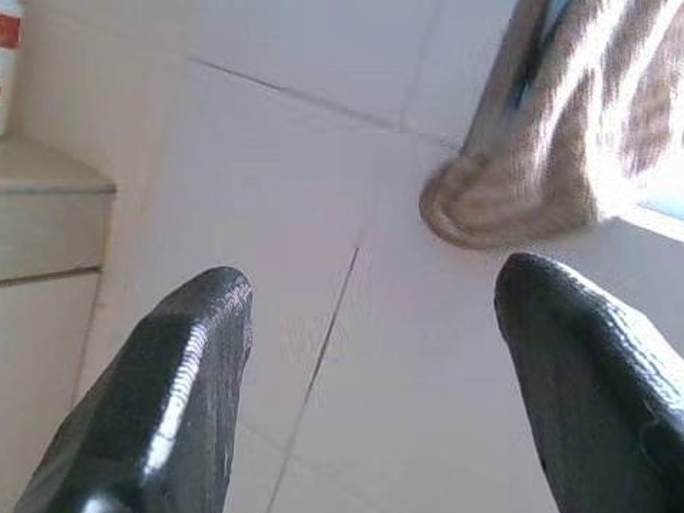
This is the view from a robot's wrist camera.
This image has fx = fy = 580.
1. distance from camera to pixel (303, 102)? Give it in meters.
0.465 m
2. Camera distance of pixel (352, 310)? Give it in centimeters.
44.9 cm
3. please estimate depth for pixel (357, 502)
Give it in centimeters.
45.4 cm
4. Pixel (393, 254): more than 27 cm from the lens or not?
yes
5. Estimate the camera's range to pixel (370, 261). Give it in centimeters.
43.9 cm
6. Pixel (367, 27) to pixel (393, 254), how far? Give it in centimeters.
17.1 cm
